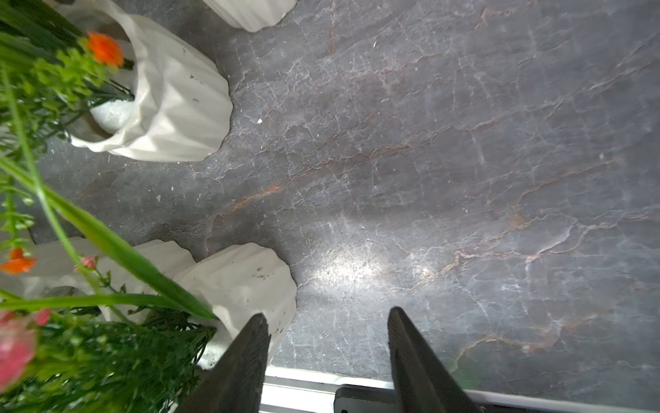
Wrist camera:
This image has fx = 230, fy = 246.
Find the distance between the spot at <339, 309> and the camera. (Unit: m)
0.206m
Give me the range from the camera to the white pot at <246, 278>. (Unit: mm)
161mm
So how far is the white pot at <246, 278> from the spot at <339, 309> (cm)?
9.0cm
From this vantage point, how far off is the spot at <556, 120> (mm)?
159mm
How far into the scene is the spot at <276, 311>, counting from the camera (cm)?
16.9cm
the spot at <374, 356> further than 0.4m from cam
no
